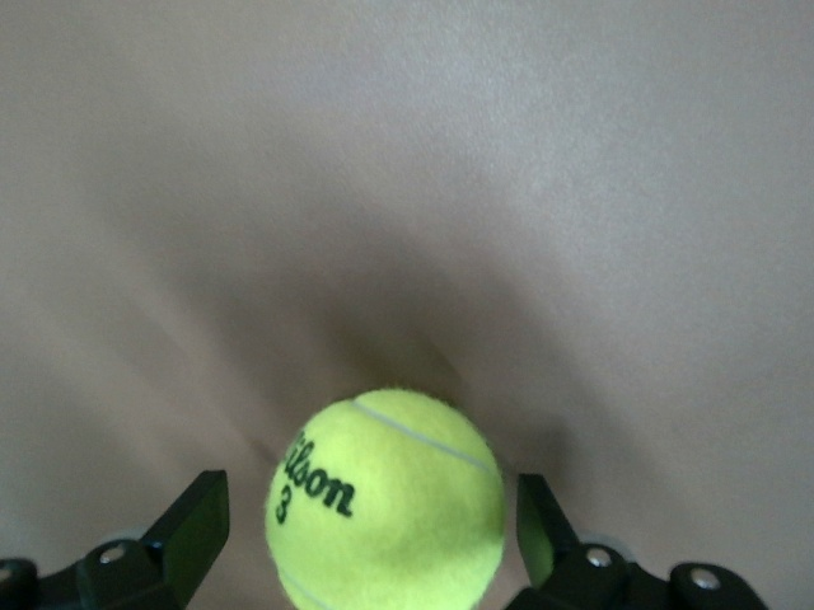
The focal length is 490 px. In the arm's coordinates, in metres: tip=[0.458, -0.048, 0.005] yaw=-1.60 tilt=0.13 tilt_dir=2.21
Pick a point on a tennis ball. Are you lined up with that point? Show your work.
Tennis ball: at (388, 502)
Spot straight below the gripper: (377, 486)
Error right in the picture ≈ 0.009 m
Error up in the picture ≈ 0.020 m (measured in the arm's xy plane; from this camera angle, the point appears below the landing spot)
Picture right, in the arm's axes = (cos(yaw), sin(yaw)) = (cos(-1.60), sin(-1.60)) = (-0.029, -1.000)
Picture up, in the arm's axes = (-sin(yaw), cos(yaw)) = (1.000, -0.029)
Move = error right × picture right + error up × picture up = 0.009 × (-0.029, -1.000) + 0.020 × (1.000, -0.029) = (0.020, -0.010) m
Target = tip + move = (0.458, -0.048) + (0.020, -0.010) = (0.478, -0.058) m
Distance to move = √(0.020² + (-0.010)²) = 0.022 m
Lined up (within 0.02 m)? 0.022 ≥ 0.02, so no
